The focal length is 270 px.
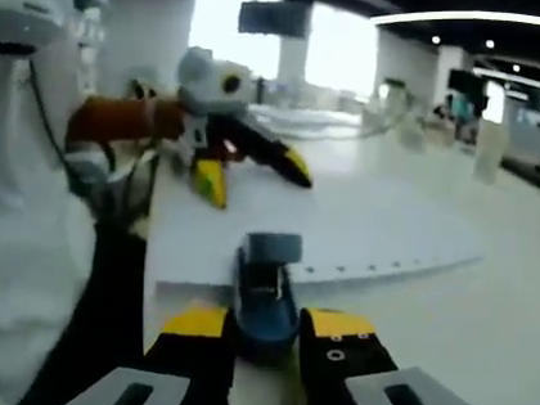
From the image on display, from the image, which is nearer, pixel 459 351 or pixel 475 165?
pixel 459 351

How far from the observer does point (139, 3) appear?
3.177 m

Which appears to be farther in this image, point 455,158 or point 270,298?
point 455,158

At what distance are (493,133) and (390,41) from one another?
5.612 metres

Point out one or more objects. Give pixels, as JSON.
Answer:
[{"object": "table", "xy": [504, 336]}]

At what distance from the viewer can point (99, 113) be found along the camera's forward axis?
364 mm

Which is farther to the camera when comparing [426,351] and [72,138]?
[72,138]

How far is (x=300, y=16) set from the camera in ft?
6.585

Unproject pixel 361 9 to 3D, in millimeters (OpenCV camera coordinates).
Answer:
(1866, -3772, 4204)

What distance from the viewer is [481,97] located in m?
3.010

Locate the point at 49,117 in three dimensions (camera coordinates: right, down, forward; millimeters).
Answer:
(-290, -107, 260)

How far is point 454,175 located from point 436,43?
6536 millimetres

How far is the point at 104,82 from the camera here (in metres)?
3.523

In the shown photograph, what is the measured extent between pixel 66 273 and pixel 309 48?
201.55 inches

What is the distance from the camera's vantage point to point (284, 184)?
30.8cm

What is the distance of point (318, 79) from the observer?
4.615m

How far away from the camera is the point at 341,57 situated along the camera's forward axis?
4585mm

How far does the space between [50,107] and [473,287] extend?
495 millimetres
